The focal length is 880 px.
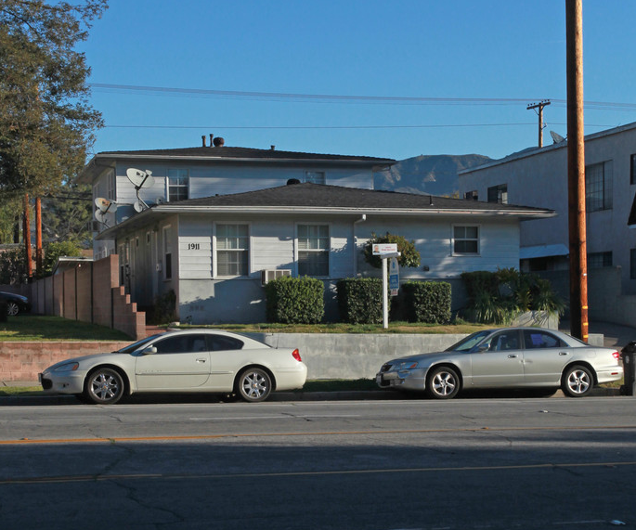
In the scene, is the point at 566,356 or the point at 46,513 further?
the point at 566,356

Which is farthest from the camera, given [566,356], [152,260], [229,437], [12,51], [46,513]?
[152,260]

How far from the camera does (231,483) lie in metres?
8.62

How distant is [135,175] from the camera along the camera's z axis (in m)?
31.0

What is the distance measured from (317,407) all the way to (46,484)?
8.23 m

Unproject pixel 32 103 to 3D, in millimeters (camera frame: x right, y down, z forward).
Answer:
(-8252, -4662, 25222)

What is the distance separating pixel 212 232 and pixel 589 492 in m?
18.4

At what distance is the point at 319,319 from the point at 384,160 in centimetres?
1357

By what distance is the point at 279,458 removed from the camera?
10032 millimetres

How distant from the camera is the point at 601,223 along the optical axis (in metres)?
31.7

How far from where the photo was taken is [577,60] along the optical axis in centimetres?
1953

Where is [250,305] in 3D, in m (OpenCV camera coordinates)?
(-1.99, 1.20, 25.73)

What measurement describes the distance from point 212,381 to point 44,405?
3.32m

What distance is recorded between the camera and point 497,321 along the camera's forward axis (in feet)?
86.4

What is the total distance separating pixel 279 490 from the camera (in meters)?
8.29

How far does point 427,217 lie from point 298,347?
8.08 m

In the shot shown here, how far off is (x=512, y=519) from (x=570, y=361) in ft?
37.0

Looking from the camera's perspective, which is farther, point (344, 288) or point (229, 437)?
point (344, 288)

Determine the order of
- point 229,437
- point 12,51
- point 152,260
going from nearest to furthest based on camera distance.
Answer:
point 229,437
point 12,51
point 152,260

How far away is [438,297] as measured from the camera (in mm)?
26003

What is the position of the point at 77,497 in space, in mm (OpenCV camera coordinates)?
(-2160, 2085, 7857)

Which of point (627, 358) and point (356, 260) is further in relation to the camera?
point (356, 260)

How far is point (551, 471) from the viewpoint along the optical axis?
30.9ft
